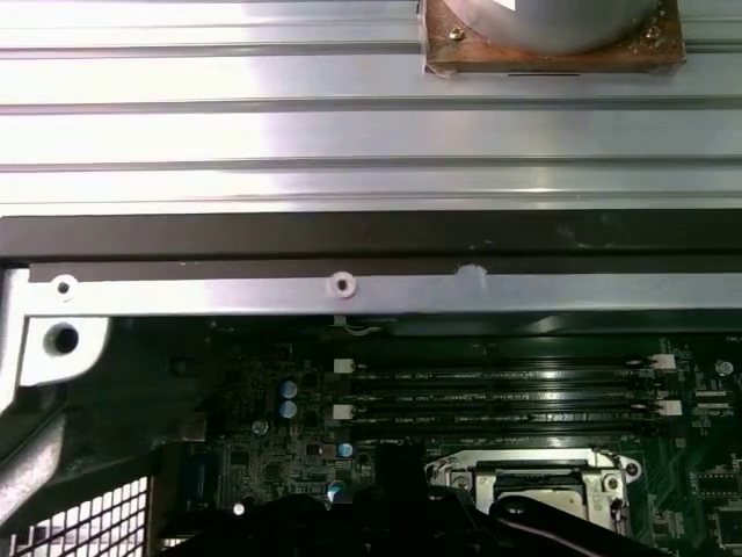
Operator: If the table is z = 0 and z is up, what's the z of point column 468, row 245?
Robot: about 169 mm
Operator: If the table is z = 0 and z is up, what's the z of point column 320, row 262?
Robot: about 166 mm
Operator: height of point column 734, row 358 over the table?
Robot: about 20 mm
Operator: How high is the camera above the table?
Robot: about 247 mm
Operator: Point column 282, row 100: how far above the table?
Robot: about 0 mm
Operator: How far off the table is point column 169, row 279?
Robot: about 166 mm
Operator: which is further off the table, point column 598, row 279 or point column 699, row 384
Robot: point column 598, row 279
